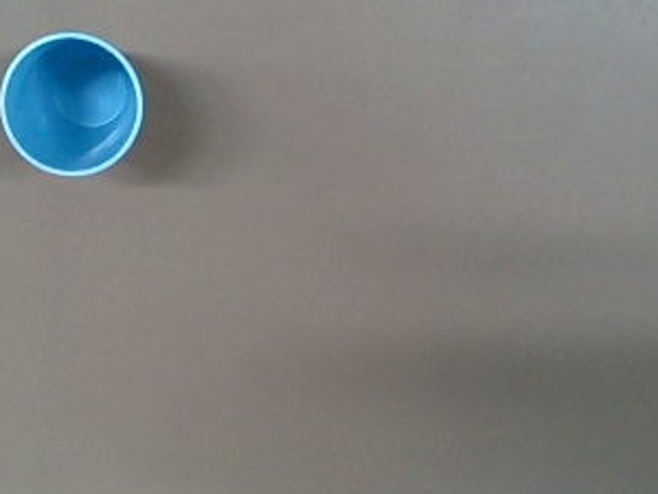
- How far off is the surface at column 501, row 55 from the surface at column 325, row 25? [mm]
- Approximately 122 millimetres.
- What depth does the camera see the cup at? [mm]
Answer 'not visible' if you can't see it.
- 551 millimetres or so.
